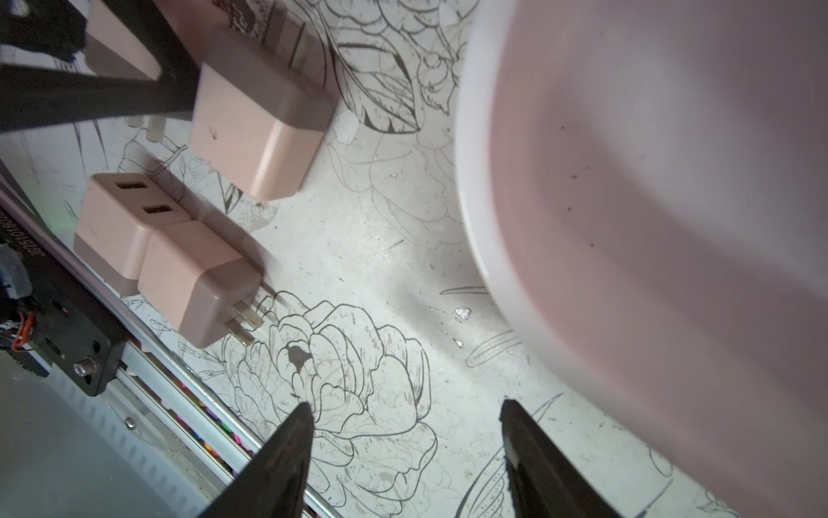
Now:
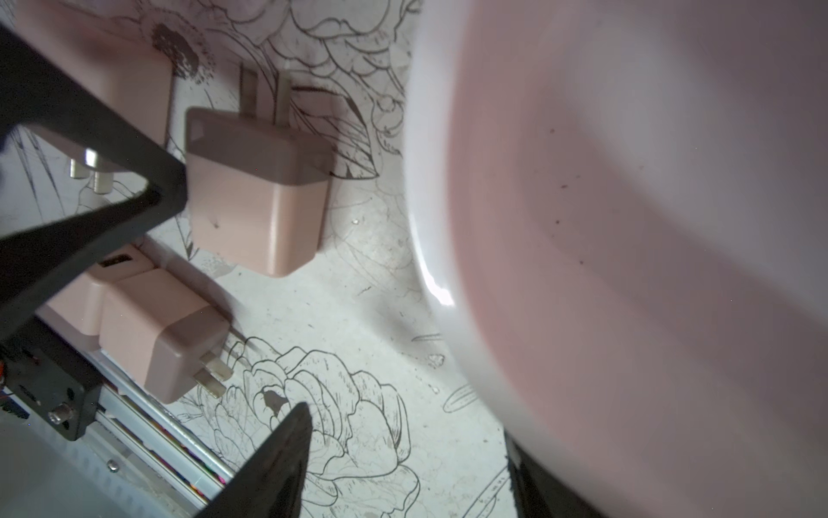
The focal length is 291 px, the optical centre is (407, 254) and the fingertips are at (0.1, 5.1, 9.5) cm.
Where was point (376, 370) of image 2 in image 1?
[402, 324]
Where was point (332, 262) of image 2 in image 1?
[367, 215]
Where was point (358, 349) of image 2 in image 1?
[386, 303]
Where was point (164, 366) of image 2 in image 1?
[201, 309]
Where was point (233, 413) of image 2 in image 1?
[255, 369]
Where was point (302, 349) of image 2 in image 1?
[330, 303]
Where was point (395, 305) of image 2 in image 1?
[426, 258]
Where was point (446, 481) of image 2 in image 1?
[464, 439]
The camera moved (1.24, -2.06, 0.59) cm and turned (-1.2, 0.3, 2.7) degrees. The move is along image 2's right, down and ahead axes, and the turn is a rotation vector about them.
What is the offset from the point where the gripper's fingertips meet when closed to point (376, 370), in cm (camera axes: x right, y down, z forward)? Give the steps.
Same point in image 1: (402, 324)
Lens distortion: small
With the camera's turn undone = (402, 324) rotated by (1.2, -0.3, -2.7) degrees = (404, 318)
Shift in y = 318 - 370 = -52 px
Pixels from centre = 318 - 254 = 64 px
Depth = (focal length × move down - pixels from centre × move ahead) / shift = (291 × (-2.06) - 64 × 0.59) / (-52) = (-599.46 - 37.76) / (-52) = -637.22 / (-52) = 12.3 cm
Right of the camera ≈ -1.3 cm
Down from the camera ≈ 4.6 cm
From the fingertips = (right, down, depth) - fingertips = (-1.3, 4.6, 12.3) - (0.1, 5.1, 9.5) = (-1.4, -0.5, 2.8) cm
Between the fingers? no
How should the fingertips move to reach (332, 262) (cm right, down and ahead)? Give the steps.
Same point in image 1: (367, 215)
Lens distortion: small
With the camera's turn undone = (367, 215) rotated by (1.2, -0.3, -2.7) degrees = (363, 211)
Shift in y = 211 - 262 = -51 px
Pixels from centre = 211 - 254 = -43 px
Depth = (focal length × move down - pixels from centre × move ahead) / shift = (291 × (-2.06) - (-43) × 0.59) / (-51) = (-599.46 - (-25.37)) / (-51) = -574.09 / (-51) = 11.3 cm
Right of the camera = (x - centre x) × depth / focal length = (332 - 407) × 11.3 / 291 = -2.9 cm
Down from the camera = (y - centre y) × depth / focal length = (262 - 254) × 11.3 / 291 = 0.3 cm
From the fingertips = (right, down, depth) - fingertips = (-2.9, 0.3, 11.3) - (0.1, 5.1, 9.5) = (-3.0, -4.8, 1.8) cm
Between the fingers? no
